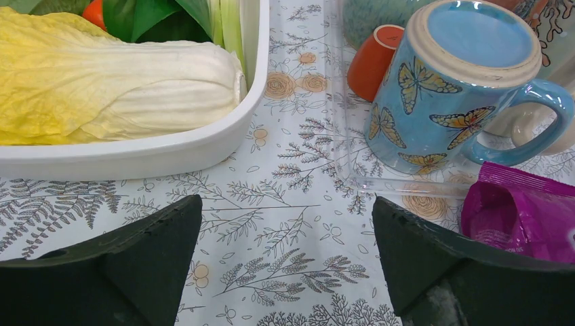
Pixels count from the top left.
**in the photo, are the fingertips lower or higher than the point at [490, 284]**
Higher.

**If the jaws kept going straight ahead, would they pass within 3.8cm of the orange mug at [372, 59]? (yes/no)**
No.

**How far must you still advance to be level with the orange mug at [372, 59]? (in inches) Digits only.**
6.8

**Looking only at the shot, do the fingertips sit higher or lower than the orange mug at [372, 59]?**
Lower.

